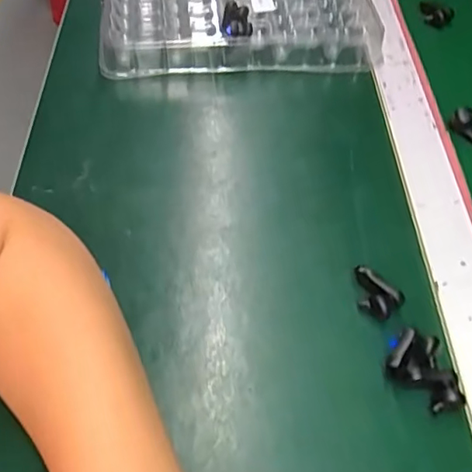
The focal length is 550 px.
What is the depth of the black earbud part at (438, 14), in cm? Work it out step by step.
Opposite edges: (419, 12), (454, 12)
Real size ≈ 3.6 cm
Apparent size = 454 - 419 = 35 px
Distance from the camera = focal length × real size / apparent size = 550 × 3.6 / 35 = 56.6 cm
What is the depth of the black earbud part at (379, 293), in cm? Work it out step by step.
Opposite edges: (353, 268), (401, 306)
Real size ≈ 4.0 cm
Apparent size = √((401 - 353)² + (306 - 268)²) = 61 px
Distance from the camera = focal length × real size / apparent size = 550 × 4.0 / 61 = 36.1 cm
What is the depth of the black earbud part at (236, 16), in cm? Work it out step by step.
Opposite edges: (234, 0), (234, 37)
Real size ≈ 3.5 cm
Apparent size = 37 - 0 = 37 px
Distance from the camera = focal length × real size / apparent size = 550 × 3.5 / 37 = 52.0 cm
